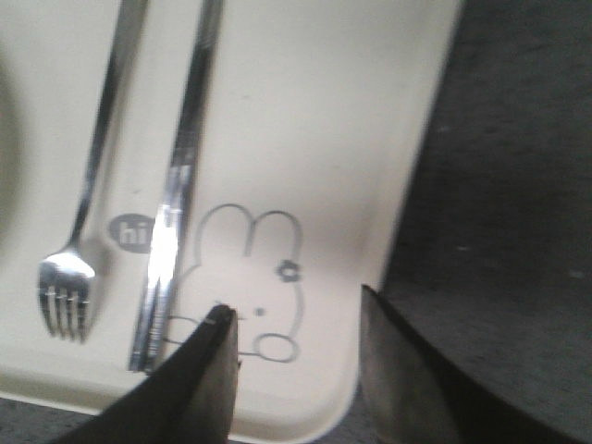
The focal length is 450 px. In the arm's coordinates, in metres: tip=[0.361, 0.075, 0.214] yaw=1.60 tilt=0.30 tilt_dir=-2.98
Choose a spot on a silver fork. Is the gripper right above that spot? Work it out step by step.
Silver fork: pixel (67, 277)
Going straight down, the gripper lands at: (311, 268)
Gap right in the picture ≈ -0.105 m
Gap up in the picture ≈ 0.001 m
Picture right, in the arm's axes = (cos(yaw), sin(yaw)) = (cos(1.60), sin(1.60)) = (-0.029, 1.000)
Picture up, in the arm's axes = (-sin(yaw), cos(yaw)) = (-1.000, -0.029)
Move = gap right × picture right + gap up × picture up = -0.105 × (-0.029, 1.000) + 0.001 × (-1.000, -0.029) = (0.002, -0.105) m
New position = tip + move = (0.361, 0.075) + (0.002, -0.105) = (0.363, -0.030) m
Distance to move = √(0.002² + (-0.105)²) = 0.105 m
Lined up (within 0.02 m)? 0.105 ≥ 0.02, so no
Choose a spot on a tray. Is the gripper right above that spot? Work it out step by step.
Tray: pixel (324, 85)
Going straight down, the gripper lands at: (311, 268)
Gap right in the picture ≈ 0.008 m
Gap up in the picture ≈ 0.081 m
Picture right, in the arm's axes = (cos(yaw), sin(yaw)) = (cos(1.60), sin(1.60)) = (-0.029, 1.000)
Picture up, in the arm's axes = (-sin(yaw), cos(yaw)) = (-1.000, -0.029)
Move = gap right × picture right + gap up × picture up = 0.008 × (-0.029, 1.000) + 0.081 × (-1.000, -0.029) = (-0.081, 0.006) m
New position = tip + move = (0.361, 0.075) + (-0.081, 0.006) = (0.280, 0.081) m
Distance to move = √((-0.081)² + 0.006²) = 0.081 m
Lined up (within 0.02 m)? 0.081 ≥ 0.02, so no
